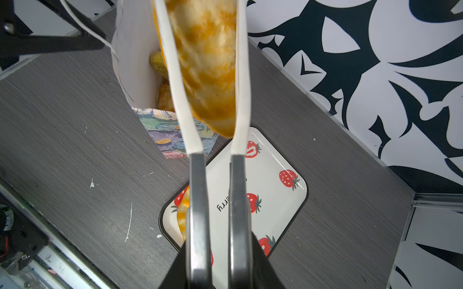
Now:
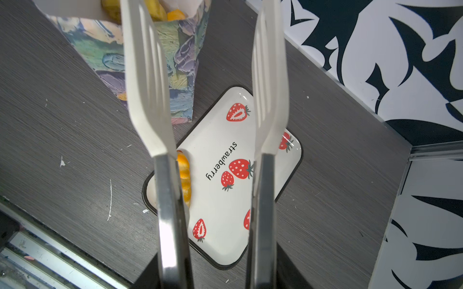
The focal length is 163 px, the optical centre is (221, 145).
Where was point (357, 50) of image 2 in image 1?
[361, 102]
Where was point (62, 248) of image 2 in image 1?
[82, 265]
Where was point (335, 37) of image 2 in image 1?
[340, 89]
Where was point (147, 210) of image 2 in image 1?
[161, 235]
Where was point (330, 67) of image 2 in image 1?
[335, 113]
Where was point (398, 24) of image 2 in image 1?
[396, 87]
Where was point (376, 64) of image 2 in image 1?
[378, 116]
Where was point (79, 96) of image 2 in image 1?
[114, 126]
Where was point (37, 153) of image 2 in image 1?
[72, 174]
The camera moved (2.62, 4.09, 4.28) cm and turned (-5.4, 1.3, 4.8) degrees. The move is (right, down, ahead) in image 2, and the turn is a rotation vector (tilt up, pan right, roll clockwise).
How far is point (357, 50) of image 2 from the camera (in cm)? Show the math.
In image 1: (361, 102)
Lens distortion: small, but non-square pixels can throw off triangulation
Depth by eye: about 45.0 cm
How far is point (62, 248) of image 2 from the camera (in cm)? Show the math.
In image 1: (82, 265)
Lens distortion: small, but non-square pixels can throw off triangulation
Depth by eye: about 31.3 cm
